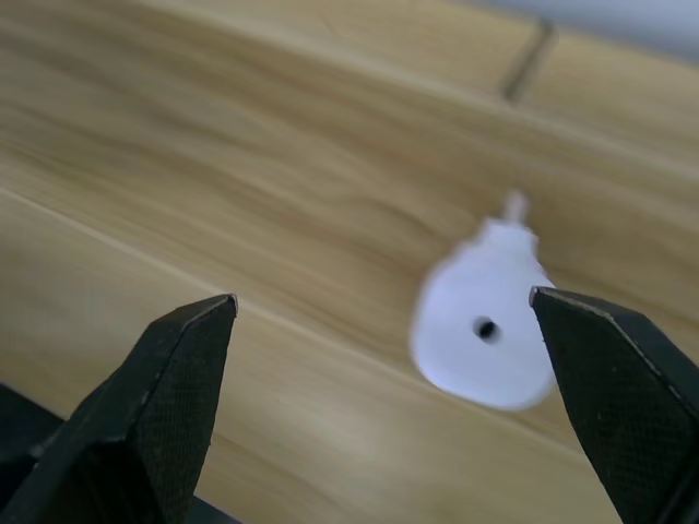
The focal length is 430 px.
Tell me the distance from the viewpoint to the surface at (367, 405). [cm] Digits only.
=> 20.1
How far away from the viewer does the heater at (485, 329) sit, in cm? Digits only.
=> 19.1
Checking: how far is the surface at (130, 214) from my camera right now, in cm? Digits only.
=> 23.1
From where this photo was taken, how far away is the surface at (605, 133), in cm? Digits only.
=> 19.5
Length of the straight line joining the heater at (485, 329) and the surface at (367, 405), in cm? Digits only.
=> 6.5
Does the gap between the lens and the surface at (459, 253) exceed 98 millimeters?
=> yes
